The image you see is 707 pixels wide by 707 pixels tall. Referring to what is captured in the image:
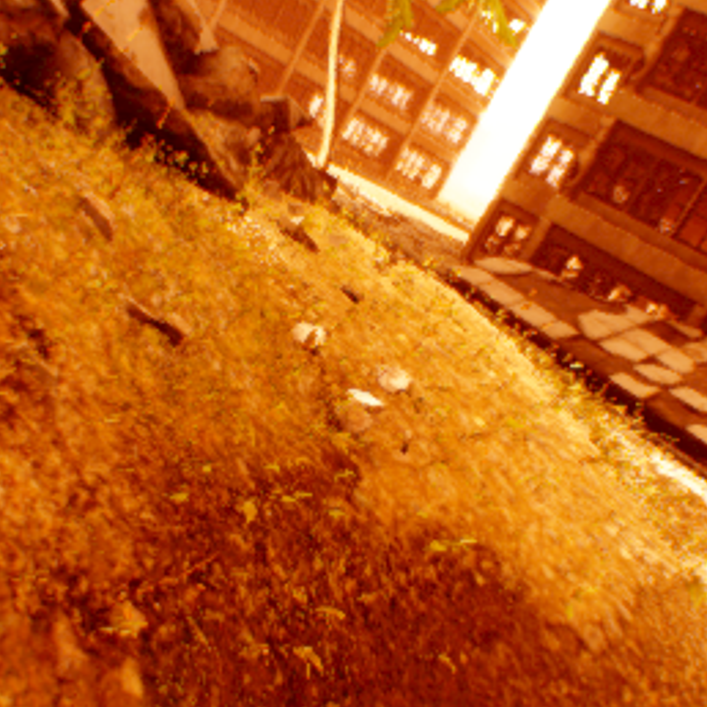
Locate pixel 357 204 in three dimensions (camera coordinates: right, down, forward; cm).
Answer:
(8, -493, 3038)

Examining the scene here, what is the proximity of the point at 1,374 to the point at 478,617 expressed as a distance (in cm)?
468

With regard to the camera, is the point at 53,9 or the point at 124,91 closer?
the point at 53,9

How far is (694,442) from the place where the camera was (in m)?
17.2

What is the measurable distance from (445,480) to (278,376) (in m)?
2.05

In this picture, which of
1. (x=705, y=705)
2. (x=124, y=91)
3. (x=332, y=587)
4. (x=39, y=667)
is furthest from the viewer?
(x=705, y=705)

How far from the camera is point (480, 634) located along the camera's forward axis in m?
7.50

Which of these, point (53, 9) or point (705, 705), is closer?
point (53, 9)

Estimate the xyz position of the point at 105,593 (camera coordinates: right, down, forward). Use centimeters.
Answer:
(-137, 133, 468)

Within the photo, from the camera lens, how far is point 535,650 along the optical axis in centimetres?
783

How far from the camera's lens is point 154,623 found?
4.88 meters

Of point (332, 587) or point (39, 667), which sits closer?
point (39, 667)

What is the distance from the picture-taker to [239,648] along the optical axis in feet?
17.9

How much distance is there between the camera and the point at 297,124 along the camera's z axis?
1569 cm

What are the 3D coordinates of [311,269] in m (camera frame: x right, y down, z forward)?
(-0.46, -0.83, 9.24)

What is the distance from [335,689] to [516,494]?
11.8 ft

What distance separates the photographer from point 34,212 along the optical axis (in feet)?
18.3

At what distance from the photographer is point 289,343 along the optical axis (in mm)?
7713

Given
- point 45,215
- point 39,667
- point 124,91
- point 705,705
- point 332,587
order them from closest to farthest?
point 39,667, point 45,215, point 332,587, point 124,91, point 705,705

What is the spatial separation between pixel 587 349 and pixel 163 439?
15032 millimetres

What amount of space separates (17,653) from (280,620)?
2168 millimetres

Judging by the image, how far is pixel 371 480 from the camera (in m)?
7.43

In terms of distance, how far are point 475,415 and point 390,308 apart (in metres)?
1.59
